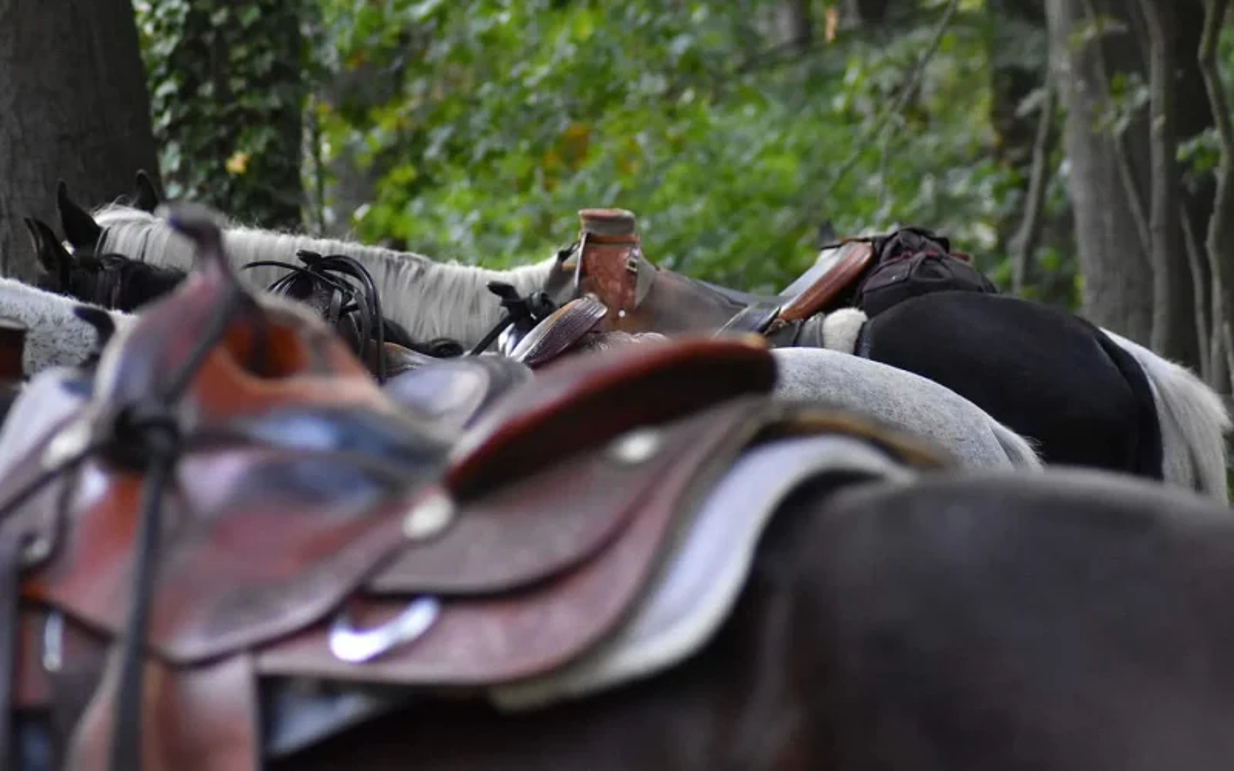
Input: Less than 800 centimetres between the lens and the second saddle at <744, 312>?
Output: yep
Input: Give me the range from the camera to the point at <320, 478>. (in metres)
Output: Looks like 2.085 metres.
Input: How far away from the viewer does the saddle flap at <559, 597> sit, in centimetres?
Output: That's 197.6 centimetres.
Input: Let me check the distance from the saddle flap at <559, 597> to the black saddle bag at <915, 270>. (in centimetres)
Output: About 213.6 centimetres, straight-line.
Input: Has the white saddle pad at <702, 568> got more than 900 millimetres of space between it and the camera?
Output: yep
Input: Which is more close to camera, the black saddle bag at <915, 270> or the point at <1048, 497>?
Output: Looks like the point at <1048, 497>.
